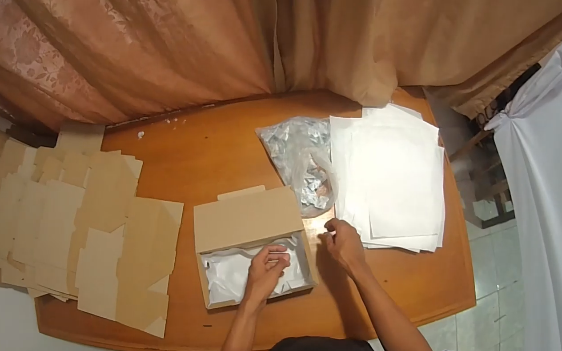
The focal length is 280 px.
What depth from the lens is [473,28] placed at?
51.6 centimetres

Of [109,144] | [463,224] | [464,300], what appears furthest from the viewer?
[109,144]

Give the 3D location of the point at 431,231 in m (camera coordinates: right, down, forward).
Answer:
(0.413, 0.150, 0.660)

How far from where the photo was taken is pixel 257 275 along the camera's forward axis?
491 millimetres

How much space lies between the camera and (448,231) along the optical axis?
2.238 ft

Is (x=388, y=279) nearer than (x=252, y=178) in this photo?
Yes

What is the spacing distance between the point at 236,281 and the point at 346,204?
14.00 inches

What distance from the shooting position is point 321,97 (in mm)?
877

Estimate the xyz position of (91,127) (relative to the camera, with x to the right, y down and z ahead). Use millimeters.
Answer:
(-681, -180, 808)

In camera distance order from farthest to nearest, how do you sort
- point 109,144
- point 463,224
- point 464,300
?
point 109,144, point 463,224, point 464,300

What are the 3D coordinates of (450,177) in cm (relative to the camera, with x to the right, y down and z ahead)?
(52.7, 0.2, 73.8)

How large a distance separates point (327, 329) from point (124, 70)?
2.755 ft

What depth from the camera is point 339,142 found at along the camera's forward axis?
0.785 meters

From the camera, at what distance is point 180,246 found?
71.3 cm

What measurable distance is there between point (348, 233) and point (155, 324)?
0.581 meters

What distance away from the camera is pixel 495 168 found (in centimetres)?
127.3

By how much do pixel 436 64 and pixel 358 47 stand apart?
1.051 ft

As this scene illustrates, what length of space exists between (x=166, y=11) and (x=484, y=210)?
71.77 inches

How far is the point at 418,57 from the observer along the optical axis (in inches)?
27.22

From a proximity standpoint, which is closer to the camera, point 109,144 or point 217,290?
point 217,290

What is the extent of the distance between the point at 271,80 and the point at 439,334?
1520 millimetres

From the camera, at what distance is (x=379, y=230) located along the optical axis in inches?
26.45
